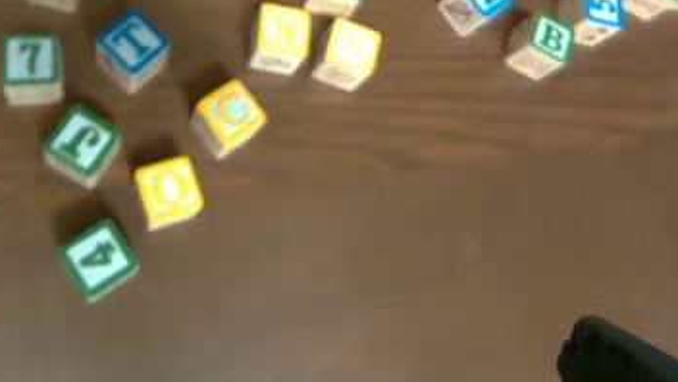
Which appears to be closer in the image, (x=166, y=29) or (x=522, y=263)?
(x=166, y=29)

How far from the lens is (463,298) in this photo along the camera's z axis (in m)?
0.403

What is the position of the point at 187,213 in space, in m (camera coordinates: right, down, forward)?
(-0.080, 0.012, 0.325)

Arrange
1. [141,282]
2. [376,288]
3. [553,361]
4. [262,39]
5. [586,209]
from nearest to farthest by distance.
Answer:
[141,282] → [262,39] → [376,288] → [553,361] → [586,209]

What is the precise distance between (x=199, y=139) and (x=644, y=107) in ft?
1.083

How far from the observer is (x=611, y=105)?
477 mm

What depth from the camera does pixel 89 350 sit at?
32.2 centimetres

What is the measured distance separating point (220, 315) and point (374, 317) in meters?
0.091

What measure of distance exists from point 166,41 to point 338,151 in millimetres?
125

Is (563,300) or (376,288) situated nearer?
(376,288)

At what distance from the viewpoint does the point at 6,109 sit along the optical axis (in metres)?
0.329

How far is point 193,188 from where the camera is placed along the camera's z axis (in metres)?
0.327

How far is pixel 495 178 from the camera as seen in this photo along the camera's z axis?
0.430 meters

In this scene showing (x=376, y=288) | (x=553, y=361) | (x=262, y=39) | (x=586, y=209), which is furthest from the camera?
(x=586, y=209)

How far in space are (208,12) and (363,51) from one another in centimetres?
10.1

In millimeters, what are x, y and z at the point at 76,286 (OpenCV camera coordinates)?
(-141, 51, 325)

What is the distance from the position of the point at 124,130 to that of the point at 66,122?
0.043 m

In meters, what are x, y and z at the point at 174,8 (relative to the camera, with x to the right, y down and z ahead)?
(-0.104, -0.114, 0.376)

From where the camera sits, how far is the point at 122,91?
0.355 meters

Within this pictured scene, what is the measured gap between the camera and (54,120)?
1.108 ft

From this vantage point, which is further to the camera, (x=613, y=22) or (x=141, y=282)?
(x=613, y=22)

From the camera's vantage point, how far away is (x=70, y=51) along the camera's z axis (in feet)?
1.143

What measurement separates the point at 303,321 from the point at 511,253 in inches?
5.71
